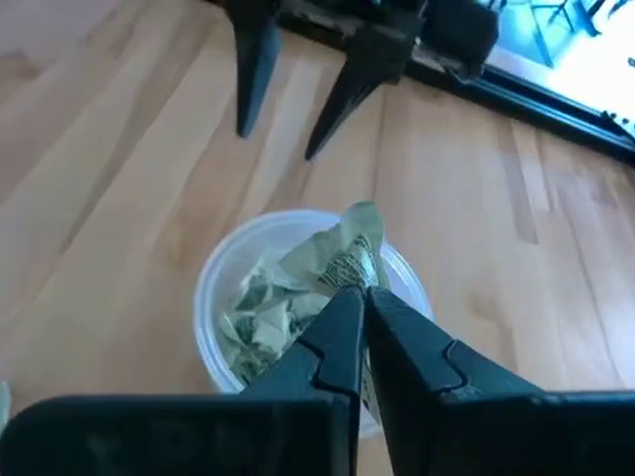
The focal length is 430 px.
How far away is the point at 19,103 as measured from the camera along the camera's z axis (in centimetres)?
31.0

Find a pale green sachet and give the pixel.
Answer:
(356, 259)

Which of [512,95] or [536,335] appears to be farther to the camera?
[512,95]

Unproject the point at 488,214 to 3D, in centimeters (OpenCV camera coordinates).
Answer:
(15.9, -2.2, 39.4)

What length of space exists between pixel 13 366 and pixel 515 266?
1.159ft

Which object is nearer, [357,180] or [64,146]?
[64,146]

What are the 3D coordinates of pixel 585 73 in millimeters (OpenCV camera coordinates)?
(1923, -1183, 3006)

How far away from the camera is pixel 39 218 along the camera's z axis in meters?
0.264

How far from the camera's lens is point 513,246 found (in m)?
0.379

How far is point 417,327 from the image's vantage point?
0.081 metres

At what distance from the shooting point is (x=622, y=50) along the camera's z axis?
3571mm

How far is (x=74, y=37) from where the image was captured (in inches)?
14.56

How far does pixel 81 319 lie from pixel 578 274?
15.45 inches

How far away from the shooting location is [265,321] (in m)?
0.185

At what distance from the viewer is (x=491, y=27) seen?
0.719ft

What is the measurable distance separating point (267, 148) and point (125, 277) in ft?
0.516

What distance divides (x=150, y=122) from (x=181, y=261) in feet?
0.424

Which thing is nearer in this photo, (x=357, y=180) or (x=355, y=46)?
(x=355, y=46)
